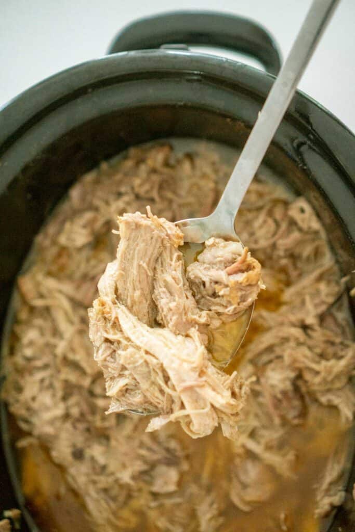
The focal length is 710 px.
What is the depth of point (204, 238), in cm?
40.0
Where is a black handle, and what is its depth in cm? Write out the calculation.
Position in the image: (200, 35)
Edge pixels: (120, 30), (274, 41)
Span in pixels = √((274 − 120)² + (41 − 30)²) = 154 px
Actual span ≈ 9.7 cm
Distance from the camera = focal length × actual span / span in pixels = 710 × 9.7 / 154 = 44.7 cm
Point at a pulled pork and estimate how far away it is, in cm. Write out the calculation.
Position in the image: (180, 341)
Edge pixels: (160, 218), (193, 437)
Span in pixels = √((193 − 160)² + (437 − 218)²) = 221 px
Actual span ≈ 11.8 cm
Distance from the camera = focal length × actual span / span in pixels = 710 × 11.8 / 221 = 37.9 cm
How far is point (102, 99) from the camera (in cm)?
42.0
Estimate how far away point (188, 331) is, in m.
0.379
